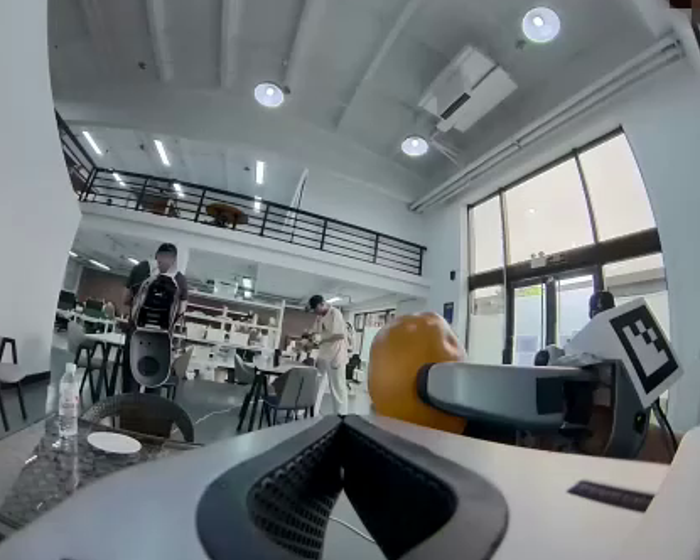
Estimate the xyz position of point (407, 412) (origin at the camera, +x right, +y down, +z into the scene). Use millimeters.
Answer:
(33, 74, 131)

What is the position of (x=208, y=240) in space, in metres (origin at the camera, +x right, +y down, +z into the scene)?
(-2.442, -0.710, 4.036)

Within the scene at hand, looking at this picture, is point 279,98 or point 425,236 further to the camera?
point 425,236

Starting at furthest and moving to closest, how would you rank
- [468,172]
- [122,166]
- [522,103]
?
[122,166]
[468,172]
[522,103]

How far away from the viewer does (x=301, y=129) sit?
5.116m

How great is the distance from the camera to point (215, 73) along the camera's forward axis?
4064mm

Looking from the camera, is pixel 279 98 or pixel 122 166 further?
pixel 122 166

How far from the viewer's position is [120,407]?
2.689 ft

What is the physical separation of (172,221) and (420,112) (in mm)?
5010

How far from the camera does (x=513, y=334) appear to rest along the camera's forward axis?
3708 millimetres

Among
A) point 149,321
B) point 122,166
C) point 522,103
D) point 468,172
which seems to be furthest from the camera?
point 122,166

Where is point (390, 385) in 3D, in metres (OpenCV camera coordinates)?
(0.024, 0.061, 0.141)

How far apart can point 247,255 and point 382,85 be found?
13.023 ft

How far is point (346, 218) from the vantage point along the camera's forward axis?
5.570 m

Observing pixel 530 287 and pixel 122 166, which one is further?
pixel 122 166

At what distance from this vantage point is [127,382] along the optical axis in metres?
1.456

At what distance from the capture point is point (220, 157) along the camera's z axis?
582.6 centimetres

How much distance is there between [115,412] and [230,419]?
179.4cm

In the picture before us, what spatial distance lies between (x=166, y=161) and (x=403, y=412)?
816.2cm

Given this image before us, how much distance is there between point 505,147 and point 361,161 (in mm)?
3032

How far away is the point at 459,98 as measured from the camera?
9.788 ft

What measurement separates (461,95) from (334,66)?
94.35 inches

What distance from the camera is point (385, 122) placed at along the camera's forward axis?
4.855m
